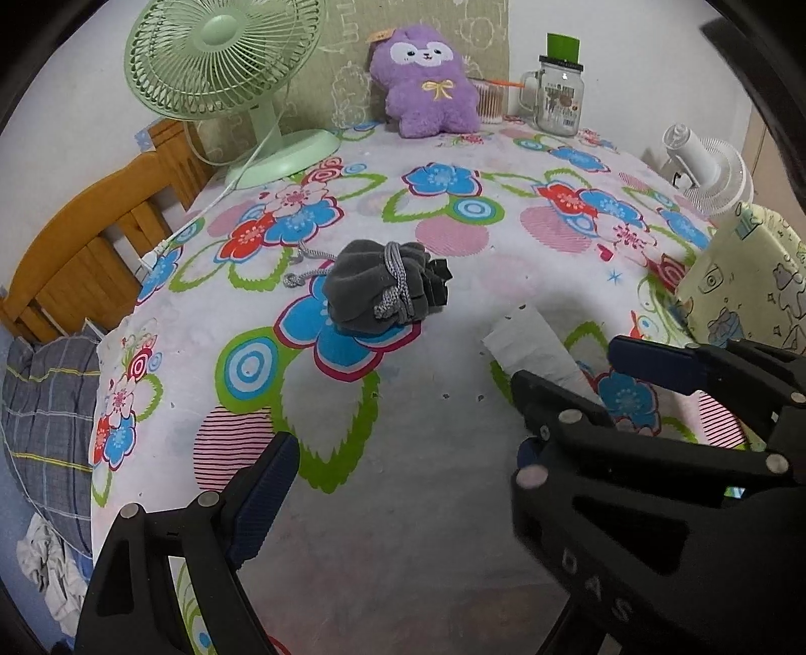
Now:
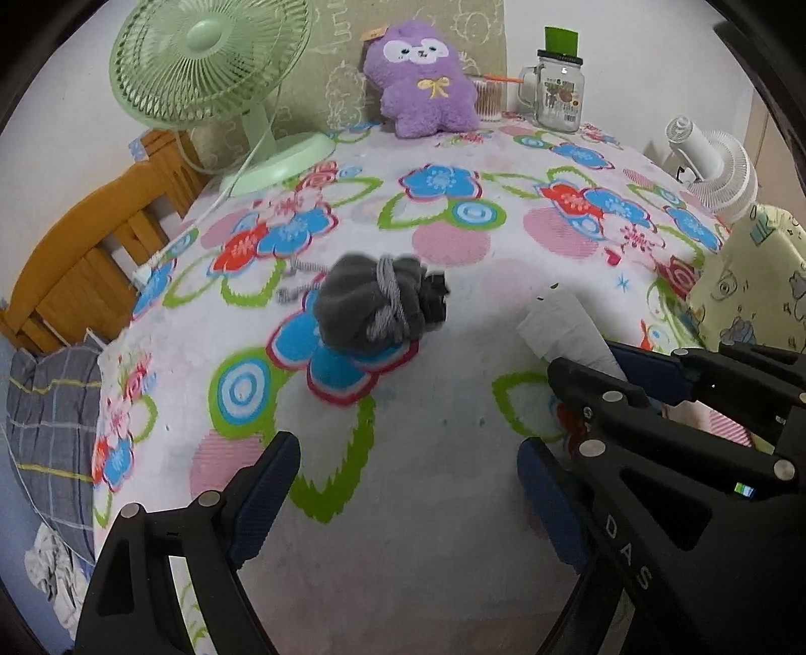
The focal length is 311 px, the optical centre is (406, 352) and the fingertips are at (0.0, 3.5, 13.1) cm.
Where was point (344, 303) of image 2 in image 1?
[353, 282]
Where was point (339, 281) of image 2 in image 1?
[349, 263]
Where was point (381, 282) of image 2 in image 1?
[389, 265]
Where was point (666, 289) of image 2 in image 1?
[656, 284]
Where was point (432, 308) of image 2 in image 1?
[435, 291]
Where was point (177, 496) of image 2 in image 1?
[180, 473]
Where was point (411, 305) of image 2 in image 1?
[416, 287]
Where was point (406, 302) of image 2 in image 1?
[411, 284]
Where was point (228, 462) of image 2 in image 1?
[234, 437]
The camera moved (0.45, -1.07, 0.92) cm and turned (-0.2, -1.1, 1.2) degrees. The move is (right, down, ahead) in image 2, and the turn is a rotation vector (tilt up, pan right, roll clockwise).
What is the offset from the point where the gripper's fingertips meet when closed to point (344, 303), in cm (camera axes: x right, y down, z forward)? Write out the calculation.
In image 1: (353, 282)
Lens distortion: small
Corrected for the turn = (353, 282) rotated by (0.2, 1.1, -1.2) degrees = (358, 282)
Parallax in y = 282 - 303 = -21 px
Pixels from centre = 282 - 352 = -70 px
Depth = (focal length * move down - pixels from centre * move ahead) / parallax = (311 * (-1.07) - (-70) * 0.92) / (-21) = (-332.77 - (-64.4)) / (-21) = -268.37 / (-21) = 12.8 cm
Right of the camera = (x - centre x) * depth / focal length = (344 - 406) * 12.8 / 311 = -2.6 cm
Down from the camera = (y - centre y) * depth / focal length = (303 - 352) * 12.8 / 311 = -2.0 cm
Offset = (right, down, depth) - fingertips = (-2.6, -2.0, 12.8) - (0.0, 3.5, 13.1) = (-2.6, -5.5, -0.3) cm
Between the fingers? no
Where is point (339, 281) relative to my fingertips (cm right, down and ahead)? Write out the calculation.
In image 1: (349, 263)
Lens distortion: small
Corrected for the turn = (349, 263) rotated by (0.2, 1.1, -1.2) degrees = (353, 263)
Parallax in y = 263 - 281 = -18 px
Pixels from centre = 263 - 352 = -89 px
Depth = (focal length * move down - pixels from centre * move ahead) / parallax = (311 * (-1.07) - (-89) * 0.92) / (-18) = (-332.77 - (-81.88)) / (-18) = -250.89 / (-18) = 13.9 cm
Right of the camera = (x - centre x) * depth / focal length = (339 - 406) * 13.9 / 311 = -3.0 cm
Down from the camera = (y - centre y) * depth / focal length = (281 - 352) * 13.9 / 311 = -3.2 cm
Offset = (right, down, depth) - fingertips = (-3.0, -3.2, 13.9) - (0.0, 3.5, 13.1) = (-3.0, -6.7, 0.8) cm
Between the fingers? no
